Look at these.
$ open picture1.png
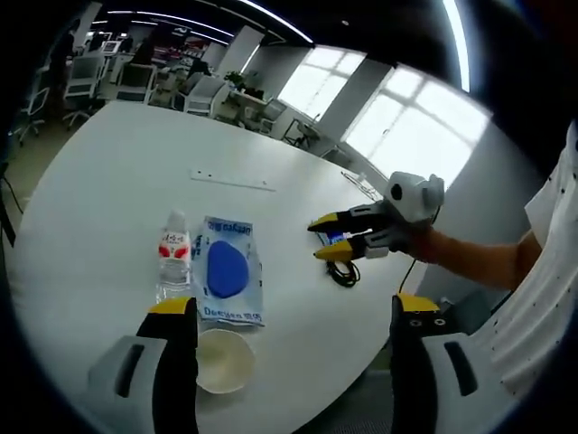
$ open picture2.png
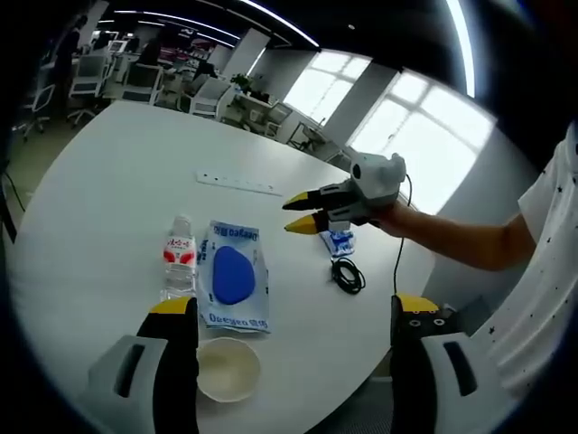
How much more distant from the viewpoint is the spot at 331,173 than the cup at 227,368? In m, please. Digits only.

1.19

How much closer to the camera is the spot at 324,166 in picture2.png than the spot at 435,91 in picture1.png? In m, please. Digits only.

0.32

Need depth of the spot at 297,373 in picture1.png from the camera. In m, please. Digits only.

0.22

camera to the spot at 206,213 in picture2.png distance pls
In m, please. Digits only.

0.38

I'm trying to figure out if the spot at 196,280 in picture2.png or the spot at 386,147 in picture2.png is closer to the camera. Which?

spot at 196,280 in picture2.png

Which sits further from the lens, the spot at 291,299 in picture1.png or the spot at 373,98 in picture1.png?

spot at 373,98 in picture1.png

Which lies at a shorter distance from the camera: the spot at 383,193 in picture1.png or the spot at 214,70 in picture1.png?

spot at 383,193 in picture1.png

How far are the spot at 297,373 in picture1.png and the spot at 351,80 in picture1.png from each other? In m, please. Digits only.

3.69

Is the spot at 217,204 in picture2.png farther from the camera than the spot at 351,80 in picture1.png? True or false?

false

